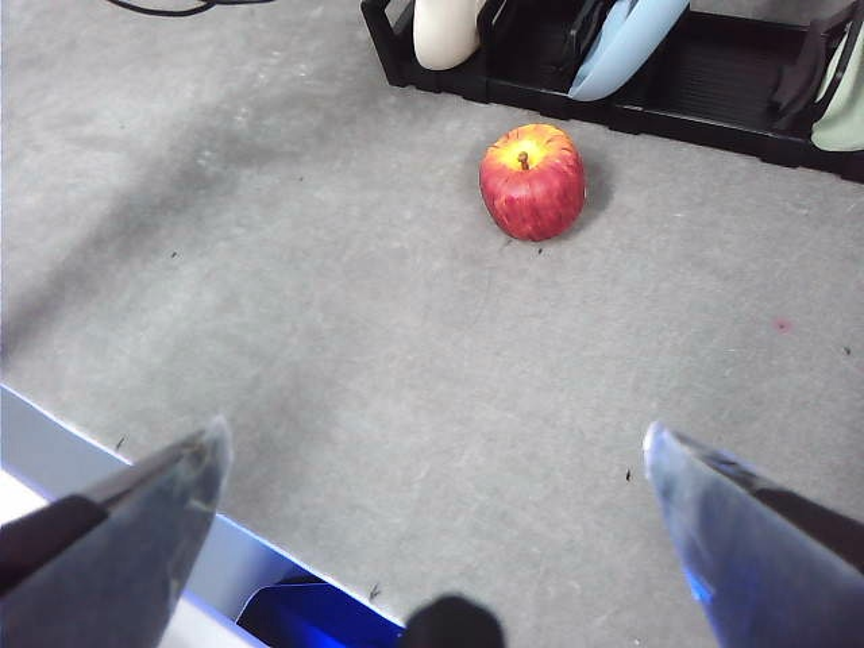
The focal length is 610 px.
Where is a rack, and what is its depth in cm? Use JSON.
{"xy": [702, 80], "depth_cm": 45.8}
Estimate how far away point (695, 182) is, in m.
0.429
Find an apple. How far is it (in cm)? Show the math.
Location: (533, 181)
Edges: (508, 131), (559, 234)
Span in the image = √((559 − 508)² + (234 − 131)²) = 115 px
Actual span ≈ 7.6 cm
Depth = focal length × actual span / span in the image = 610 × 7.6 / 115 = 40.3 cm
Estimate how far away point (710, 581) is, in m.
0.109
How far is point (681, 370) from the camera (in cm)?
37.5
